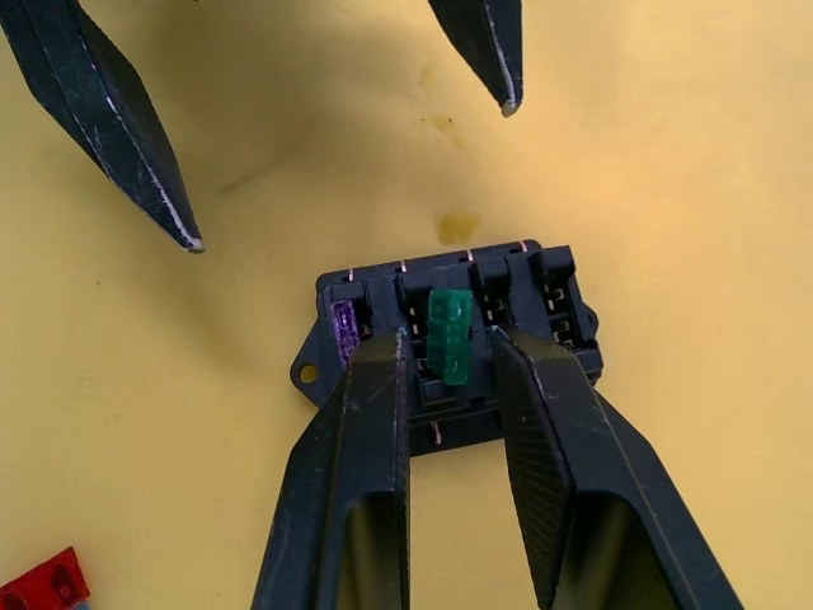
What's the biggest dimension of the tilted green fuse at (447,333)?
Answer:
0.8 inches
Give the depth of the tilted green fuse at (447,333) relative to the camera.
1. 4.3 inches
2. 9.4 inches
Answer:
1
